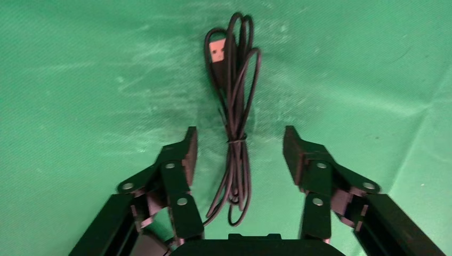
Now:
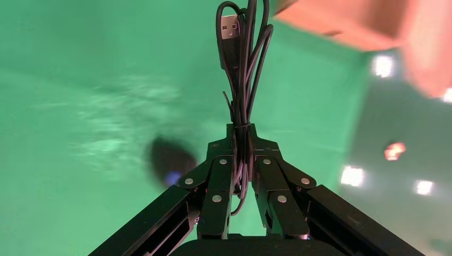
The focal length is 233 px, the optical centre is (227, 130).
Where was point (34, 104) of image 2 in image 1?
[31, 67]
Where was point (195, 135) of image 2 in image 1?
[318, 110]
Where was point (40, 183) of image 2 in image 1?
[69, 201]
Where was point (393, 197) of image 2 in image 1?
out of view
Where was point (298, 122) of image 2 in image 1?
out of view
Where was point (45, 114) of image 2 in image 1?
[54, 86]
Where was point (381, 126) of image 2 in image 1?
out of view
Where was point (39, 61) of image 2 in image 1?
out of view
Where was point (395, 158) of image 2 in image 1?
out of view
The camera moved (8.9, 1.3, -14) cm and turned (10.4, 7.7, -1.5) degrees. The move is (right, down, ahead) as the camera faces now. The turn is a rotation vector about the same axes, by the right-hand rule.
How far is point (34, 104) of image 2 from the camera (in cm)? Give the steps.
In image 1: (31, 67)
Lens distortion: small
Corrected for the turn = (31, 67) rotated by (-10.4, -7.7, 1.5) degrees = (-19, 99)
Shift in x = -19 - 34 = -53 px
Pixels from centre = -19 - 227 = -246 px
Depth = (focal length * move right - pixels from centre * move ahead) / shift = (233 * 8.9 - (-246) * (-14)) / (-53) = (2073.7 - 3444) / (-53) = -1370.3 / (-53) = 25.9 cm
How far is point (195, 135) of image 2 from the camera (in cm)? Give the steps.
In image 1: (318, 110)
Lens distortion: small
Corrected for the turn = (318, 110) rotated by (-10.4, -7.7, 1.5) degrees = (283, 154)
Shift in x = 283 - 195 = 88 px
Pixels from centre = 283 - 227 = 56 px
Depth = (focal length * move right - pixels from centre * move ahead) / shift = (233 * 8.9 - 56 * (-14)) / 88 = (2073.7 - (-784)) / 88 = 2857.7 / 88 = 32.5 cm
